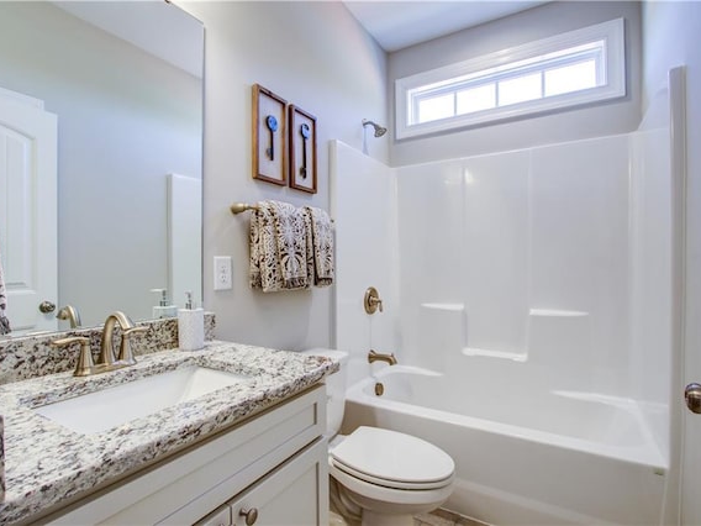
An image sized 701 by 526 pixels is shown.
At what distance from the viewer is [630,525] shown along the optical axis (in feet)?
4.60

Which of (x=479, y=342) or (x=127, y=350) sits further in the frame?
(x=479, y=342)

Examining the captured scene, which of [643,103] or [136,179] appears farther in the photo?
[643,103]

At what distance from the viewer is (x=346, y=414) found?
193 cm

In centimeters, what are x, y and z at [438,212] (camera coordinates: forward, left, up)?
(256, -62, 35)

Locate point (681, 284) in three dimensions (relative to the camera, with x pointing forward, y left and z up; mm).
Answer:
(1323, -1196, -79)

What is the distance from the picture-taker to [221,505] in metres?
0.70

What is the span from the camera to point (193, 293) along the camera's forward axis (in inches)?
48.7

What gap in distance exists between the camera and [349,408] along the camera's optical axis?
1.91 metres

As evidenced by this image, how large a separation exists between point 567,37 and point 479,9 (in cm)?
57

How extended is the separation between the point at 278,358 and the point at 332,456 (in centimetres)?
65

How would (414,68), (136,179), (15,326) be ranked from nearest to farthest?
(15,326) → (136,179) → (414,68)

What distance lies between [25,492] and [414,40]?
3029 millimetres

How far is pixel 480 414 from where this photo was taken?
2326 millimetres

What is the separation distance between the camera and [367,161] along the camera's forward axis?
2361 mm

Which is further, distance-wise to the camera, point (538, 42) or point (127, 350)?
point (538, 42)

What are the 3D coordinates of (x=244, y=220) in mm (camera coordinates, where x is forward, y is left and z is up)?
(1442, 431, 172)

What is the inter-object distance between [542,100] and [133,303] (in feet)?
8.42

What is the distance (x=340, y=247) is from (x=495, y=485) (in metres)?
1.35

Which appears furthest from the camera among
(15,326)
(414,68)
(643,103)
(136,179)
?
(414,68)

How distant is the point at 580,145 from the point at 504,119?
0.50 meters

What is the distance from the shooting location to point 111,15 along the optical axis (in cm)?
106

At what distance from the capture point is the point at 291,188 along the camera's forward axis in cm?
171
